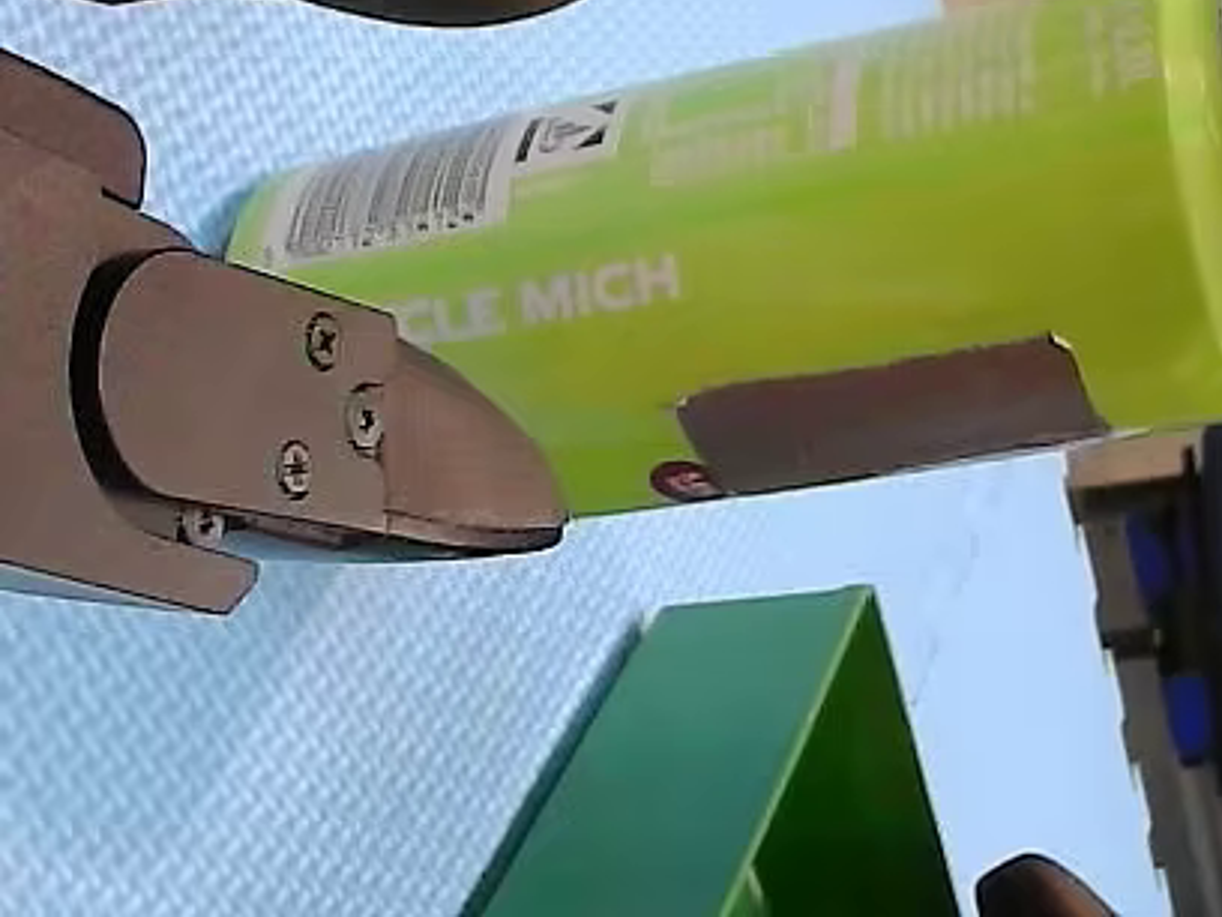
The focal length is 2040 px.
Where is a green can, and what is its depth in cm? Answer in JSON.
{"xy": [1013, 226], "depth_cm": 23.0}
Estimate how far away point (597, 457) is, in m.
0.255
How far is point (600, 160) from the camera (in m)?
0.251
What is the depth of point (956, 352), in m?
0.236
